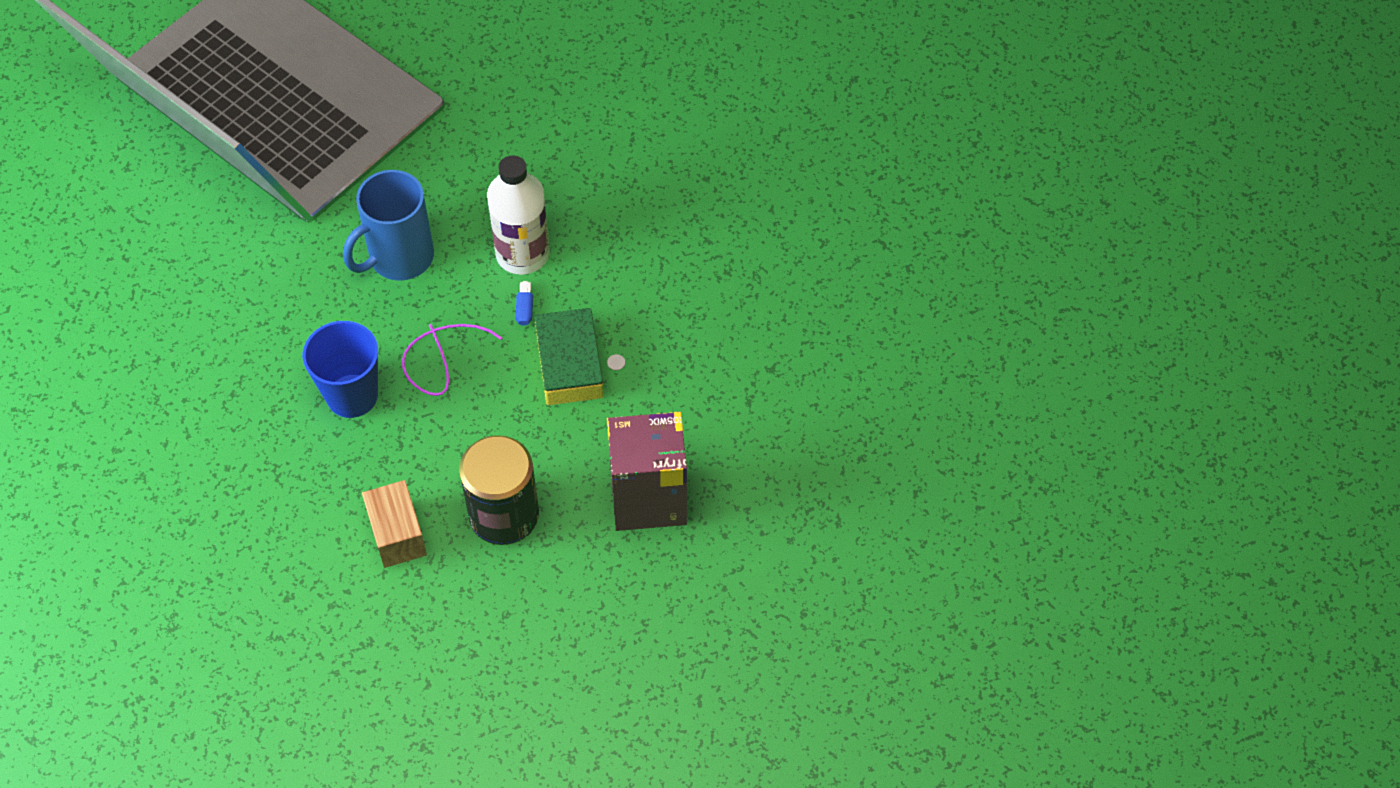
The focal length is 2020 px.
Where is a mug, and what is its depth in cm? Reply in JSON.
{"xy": [393, 240], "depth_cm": 221.7}
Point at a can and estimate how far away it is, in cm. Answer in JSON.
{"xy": [499, 489], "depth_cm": 202.5}
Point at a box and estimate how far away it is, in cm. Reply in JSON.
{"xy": [648, 471], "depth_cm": 202.0}
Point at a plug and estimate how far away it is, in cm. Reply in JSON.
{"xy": [524, 304], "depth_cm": 225.3}
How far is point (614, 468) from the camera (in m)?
2.021
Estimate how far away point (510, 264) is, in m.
2.277
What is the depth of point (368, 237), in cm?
223.4
